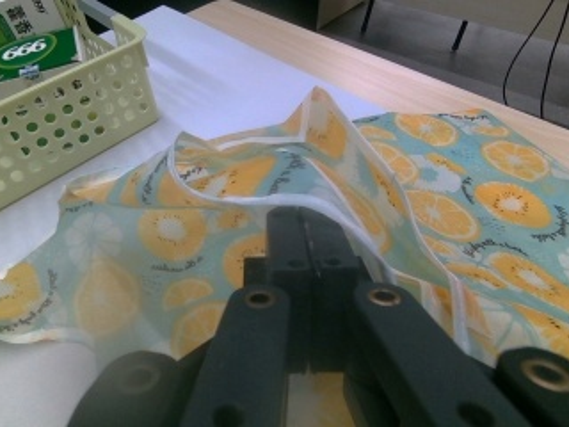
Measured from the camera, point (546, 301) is 22.4 centimeters away.
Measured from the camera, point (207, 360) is 5.6 centimeters away.
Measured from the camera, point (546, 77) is 148.3 centimeters away.
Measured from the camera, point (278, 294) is 7.2 centimeters away.
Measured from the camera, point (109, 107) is 32.4 centimeters away.
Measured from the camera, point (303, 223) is 11.5 centimeters away.
